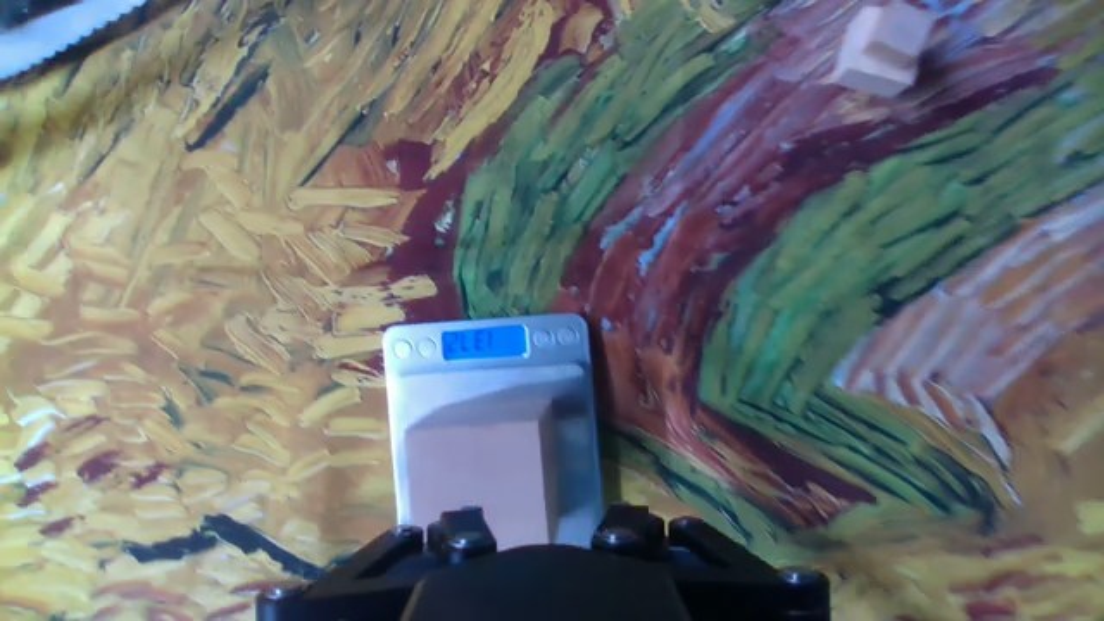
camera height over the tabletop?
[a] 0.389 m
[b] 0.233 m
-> a
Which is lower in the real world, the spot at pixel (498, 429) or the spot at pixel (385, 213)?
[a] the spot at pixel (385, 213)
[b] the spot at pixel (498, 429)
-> a
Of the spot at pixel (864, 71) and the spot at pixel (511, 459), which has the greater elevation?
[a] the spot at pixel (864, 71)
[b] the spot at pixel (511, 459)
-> b
